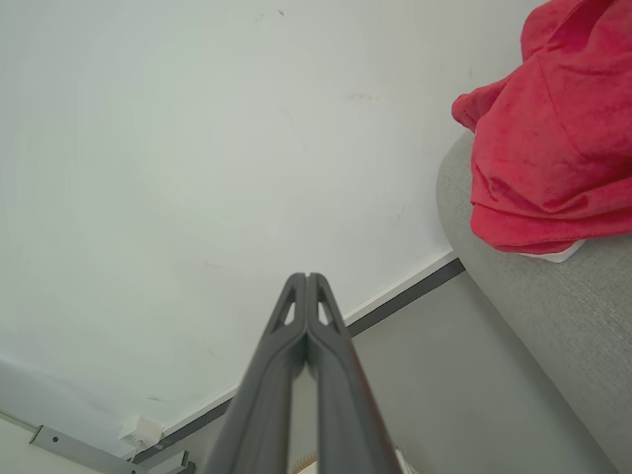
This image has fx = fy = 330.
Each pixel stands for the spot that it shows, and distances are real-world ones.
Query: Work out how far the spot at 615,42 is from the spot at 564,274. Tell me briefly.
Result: Best guess: 0.146 m.
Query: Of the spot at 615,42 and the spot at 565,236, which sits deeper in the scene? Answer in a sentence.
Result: The farther one is the spot at 565,236.
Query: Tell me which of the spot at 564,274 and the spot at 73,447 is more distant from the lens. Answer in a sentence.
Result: It's the spot at 73,447.
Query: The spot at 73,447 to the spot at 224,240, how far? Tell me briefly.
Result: Approximately 0.681 m.
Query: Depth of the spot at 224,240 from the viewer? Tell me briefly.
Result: 0.649 m, roughly.
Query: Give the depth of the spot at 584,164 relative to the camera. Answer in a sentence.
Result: It's 0.189 m away.
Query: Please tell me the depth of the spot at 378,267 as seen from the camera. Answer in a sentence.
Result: That's 0.708 m.
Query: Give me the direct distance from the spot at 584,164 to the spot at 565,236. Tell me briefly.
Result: Just about 0.052 m.
